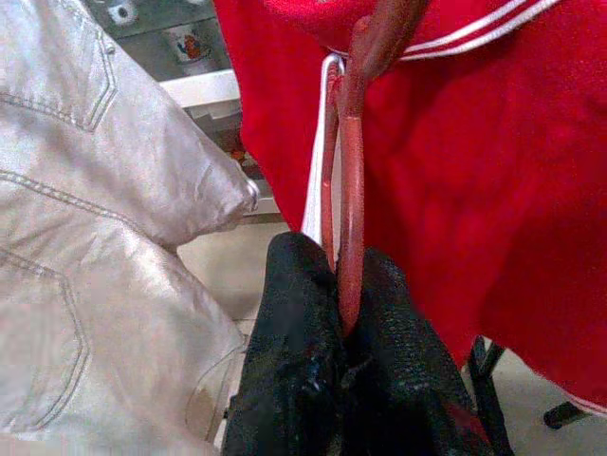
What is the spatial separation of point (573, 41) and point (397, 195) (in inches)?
4.64

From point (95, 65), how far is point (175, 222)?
0.621 ft

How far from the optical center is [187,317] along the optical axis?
1.404 ft

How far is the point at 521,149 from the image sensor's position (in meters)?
0.16

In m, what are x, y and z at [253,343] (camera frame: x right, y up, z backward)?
(-0.008, -0.020, -0.064)

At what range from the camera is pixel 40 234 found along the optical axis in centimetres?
31.3

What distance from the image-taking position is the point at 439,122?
183 mm

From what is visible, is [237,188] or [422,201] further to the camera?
[237,188]

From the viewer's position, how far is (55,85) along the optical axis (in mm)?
358

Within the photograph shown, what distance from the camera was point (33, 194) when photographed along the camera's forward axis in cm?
31.5

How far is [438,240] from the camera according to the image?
0.752 feet

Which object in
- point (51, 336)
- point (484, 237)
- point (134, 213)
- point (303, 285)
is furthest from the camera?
point (134, 213)

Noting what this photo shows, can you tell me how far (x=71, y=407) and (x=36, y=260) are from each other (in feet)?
0.39

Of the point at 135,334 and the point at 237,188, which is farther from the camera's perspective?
the point at 237,188

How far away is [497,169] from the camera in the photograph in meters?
0.18

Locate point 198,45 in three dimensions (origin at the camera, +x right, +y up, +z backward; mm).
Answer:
(-206, 361, -768)

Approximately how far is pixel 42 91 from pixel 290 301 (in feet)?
1.27

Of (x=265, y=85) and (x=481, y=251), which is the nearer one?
(x=481, y=251)

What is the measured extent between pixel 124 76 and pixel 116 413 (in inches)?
13.44

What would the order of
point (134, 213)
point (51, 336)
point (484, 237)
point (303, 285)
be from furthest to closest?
point (134, 213) → point (51, 336) → point (484, 237) → point (303, 285)

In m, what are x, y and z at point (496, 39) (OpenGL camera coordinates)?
(0.071, 0.068, -0.139)

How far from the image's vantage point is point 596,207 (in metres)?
0.15

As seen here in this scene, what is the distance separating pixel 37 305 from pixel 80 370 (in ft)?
0.20
